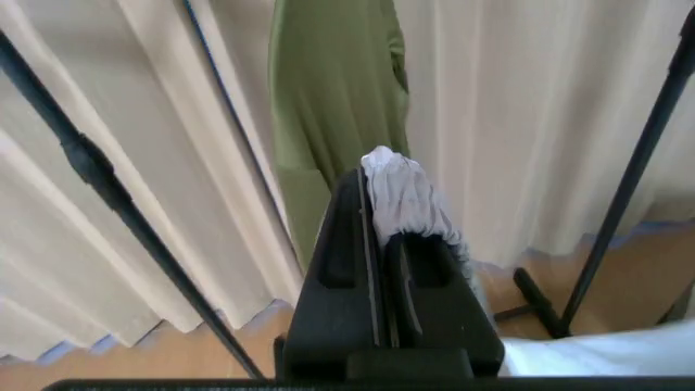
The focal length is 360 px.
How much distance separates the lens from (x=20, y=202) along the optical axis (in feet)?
2.446

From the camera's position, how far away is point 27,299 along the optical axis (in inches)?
36.03

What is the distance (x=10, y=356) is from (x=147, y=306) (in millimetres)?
538

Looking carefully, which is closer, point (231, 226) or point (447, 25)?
point (447, 25)

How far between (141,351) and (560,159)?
1.314 meters

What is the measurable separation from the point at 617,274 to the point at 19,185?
5.001 feet

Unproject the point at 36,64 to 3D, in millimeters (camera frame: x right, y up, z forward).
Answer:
(-523, 221, 583)

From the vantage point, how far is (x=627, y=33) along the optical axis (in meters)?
0.649

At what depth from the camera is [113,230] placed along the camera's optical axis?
0.793m

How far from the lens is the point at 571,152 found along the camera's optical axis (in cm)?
82.1

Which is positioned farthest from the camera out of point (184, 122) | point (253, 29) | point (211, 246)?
point (211, 246)

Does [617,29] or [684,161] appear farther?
[684,161]

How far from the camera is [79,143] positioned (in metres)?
0.369

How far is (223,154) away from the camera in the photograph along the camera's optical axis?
72.6cm

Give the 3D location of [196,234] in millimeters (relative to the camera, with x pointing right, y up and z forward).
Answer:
(-354, -91, 824)

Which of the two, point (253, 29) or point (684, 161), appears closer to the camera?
point (253, 29)

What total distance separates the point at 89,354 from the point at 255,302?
1.910ft

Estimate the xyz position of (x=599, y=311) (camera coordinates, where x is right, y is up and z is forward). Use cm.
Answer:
(68.9, -31.5, 94.0)

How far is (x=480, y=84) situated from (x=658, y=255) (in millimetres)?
829

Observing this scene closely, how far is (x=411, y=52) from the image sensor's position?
63.3cm

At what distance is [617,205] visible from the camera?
23.59 inches

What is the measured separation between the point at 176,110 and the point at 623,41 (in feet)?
2.857

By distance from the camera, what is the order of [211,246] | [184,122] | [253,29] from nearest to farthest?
1. [253,29]
2. [184,122]
3. [211,246]
